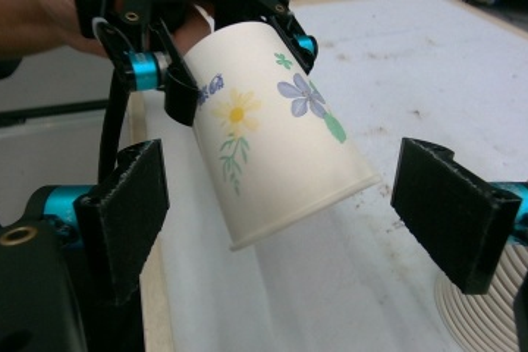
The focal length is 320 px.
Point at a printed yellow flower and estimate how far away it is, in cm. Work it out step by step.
Position in the image: (232, 112)
Opposite edges: (223, 127), (256, 100)
Span in pixels = √((256 - 223)² + (127 - 100)²) = 43 px
Physical span ≈ 1.6 cm
Depth = focal length × physical span / span in pixels = 320 × 1.6 / 43 = 11.9 cm
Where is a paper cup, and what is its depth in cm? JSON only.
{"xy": [286, 165], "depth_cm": 10.8}
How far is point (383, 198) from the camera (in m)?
0.24
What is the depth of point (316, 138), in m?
0.11
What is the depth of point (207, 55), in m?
0.13
